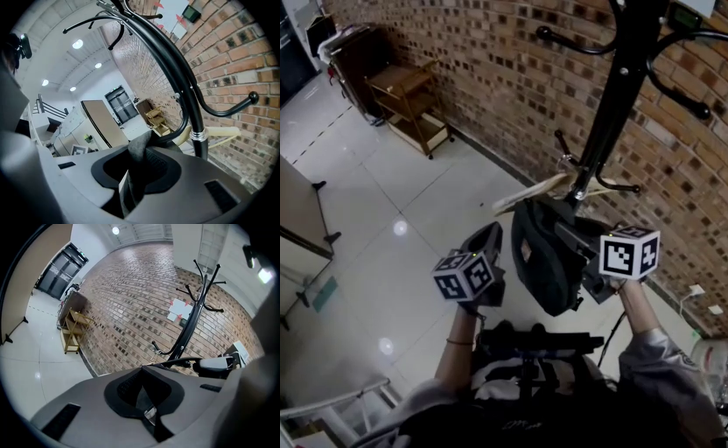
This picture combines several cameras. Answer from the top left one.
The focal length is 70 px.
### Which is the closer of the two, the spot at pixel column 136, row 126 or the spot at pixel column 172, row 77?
the spot at pixel column 172, row 77

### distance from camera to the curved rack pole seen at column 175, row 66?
approx. 0.09 m

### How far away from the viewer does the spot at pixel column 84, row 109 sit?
approx. 1.13 m

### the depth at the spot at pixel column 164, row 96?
approx. 1.04 m

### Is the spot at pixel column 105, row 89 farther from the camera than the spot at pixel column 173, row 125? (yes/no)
yes

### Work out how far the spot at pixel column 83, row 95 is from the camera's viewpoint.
approx. 4.67 m

